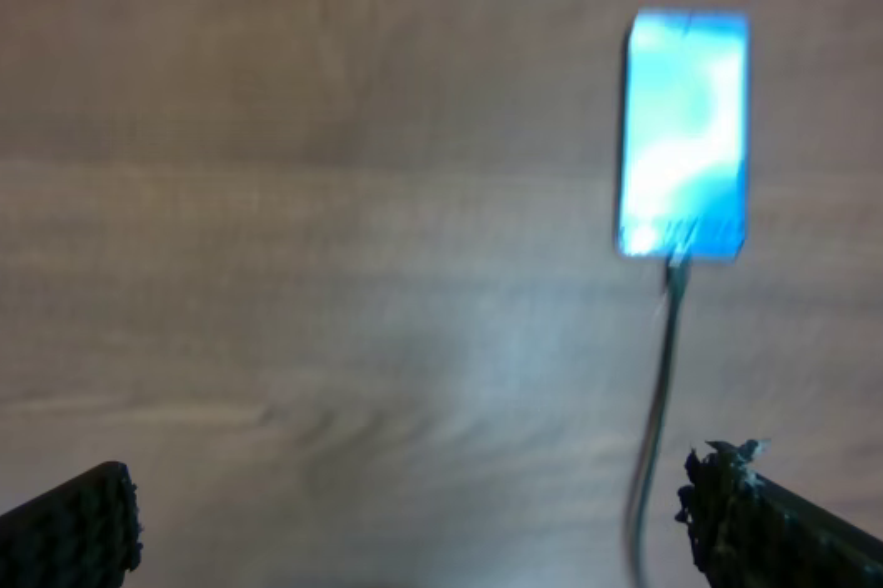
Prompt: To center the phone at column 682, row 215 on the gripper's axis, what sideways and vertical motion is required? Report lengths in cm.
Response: 17.7 centimetres to the right, 2.8 centimetres down

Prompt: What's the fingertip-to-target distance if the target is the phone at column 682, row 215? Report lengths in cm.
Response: around 31.3 centimetres

